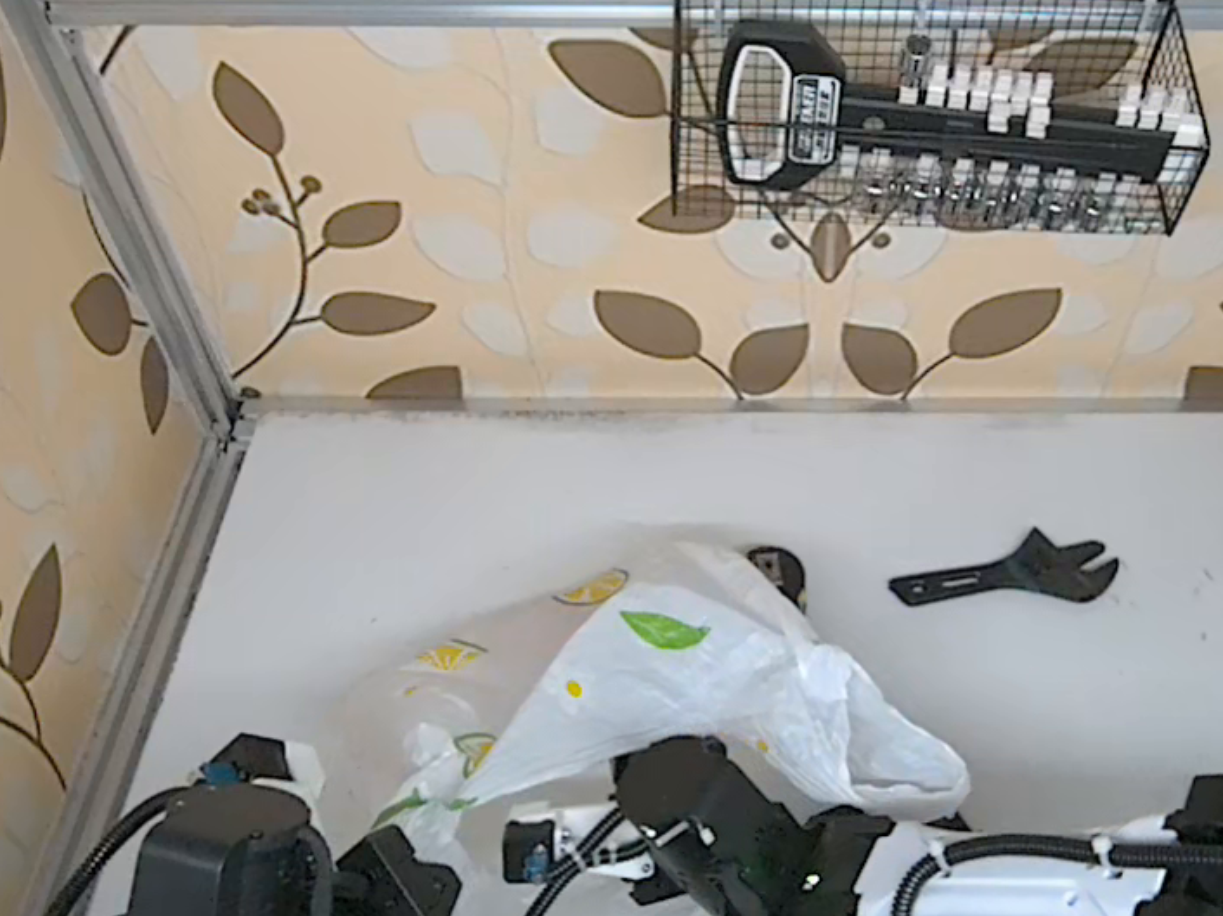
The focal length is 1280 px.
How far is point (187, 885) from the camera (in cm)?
49.0
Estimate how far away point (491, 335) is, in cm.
120.1
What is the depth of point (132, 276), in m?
1.121
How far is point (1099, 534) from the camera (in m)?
1.121
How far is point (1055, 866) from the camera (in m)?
0.570
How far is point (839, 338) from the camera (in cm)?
121.3
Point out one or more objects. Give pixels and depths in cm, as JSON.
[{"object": "black adjustable wrench", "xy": [1076, 572], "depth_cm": 109.5}, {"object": "black socket set holder", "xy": [790, 106], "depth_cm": 85.6}]
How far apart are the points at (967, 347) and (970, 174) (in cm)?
33.3
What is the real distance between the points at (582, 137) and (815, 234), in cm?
21.8
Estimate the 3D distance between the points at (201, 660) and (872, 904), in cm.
68.6
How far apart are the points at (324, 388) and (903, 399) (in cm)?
57.5
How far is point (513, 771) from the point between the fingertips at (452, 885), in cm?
7.6
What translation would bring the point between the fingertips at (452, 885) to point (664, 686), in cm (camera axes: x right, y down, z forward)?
10.9, -9.5, 13.1
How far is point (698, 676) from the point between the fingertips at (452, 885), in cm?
21.3
